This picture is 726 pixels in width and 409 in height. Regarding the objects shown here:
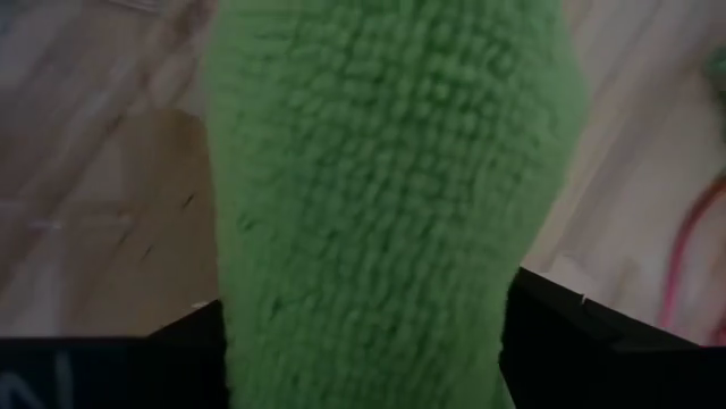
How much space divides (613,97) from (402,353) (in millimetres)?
185

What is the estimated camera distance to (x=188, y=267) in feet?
0.38

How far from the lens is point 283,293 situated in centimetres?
6.1

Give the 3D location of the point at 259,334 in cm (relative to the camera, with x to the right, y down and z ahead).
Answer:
(-1.8, 2.1, 6.2)

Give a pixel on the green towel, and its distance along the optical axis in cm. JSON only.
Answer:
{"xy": [374, 170], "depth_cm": 5.9}

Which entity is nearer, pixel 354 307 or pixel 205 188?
pixel 354 307

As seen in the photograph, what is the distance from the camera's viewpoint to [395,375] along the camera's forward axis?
0.06m

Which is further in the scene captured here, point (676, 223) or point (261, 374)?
point (676, 223)

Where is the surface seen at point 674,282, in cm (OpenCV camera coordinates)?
(19.2, 4.6, 22.6)

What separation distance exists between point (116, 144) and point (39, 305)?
5.0 centimetres

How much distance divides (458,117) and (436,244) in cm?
2.1

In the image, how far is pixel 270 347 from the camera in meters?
0.06

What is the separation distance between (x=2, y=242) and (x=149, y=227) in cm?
3.4

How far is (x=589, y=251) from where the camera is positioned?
0.19 m

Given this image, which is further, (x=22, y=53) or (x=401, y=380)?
(x=22, y=53)

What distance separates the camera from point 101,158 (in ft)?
0.34

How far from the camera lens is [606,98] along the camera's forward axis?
0.18 m

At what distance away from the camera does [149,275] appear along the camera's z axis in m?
0.11
